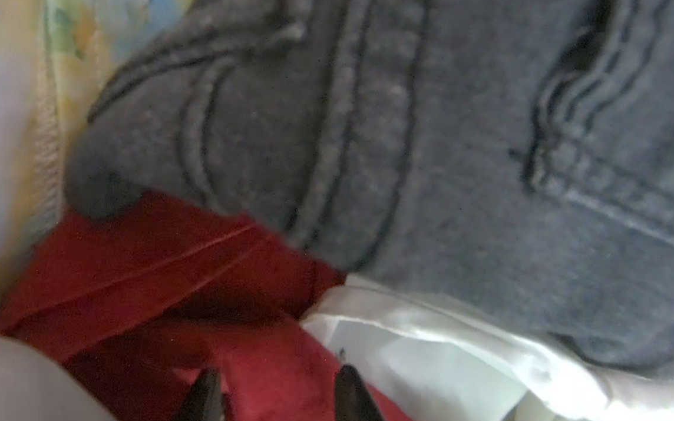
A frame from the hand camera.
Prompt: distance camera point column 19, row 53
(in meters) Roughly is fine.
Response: About 0.07 m.

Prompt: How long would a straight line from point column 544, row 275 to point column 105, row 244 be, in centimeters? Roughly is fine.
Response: About 9 cm.

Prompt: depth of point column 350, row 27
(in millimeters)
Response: About 50 mm.

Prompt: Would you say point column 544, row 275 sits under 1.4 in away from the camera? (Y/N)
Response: N.

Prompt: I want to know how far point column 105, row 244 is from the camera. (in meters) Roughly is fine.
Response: About 0.08 m.

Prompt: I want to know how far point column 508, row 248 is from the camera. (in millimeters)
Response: About 71 mm.

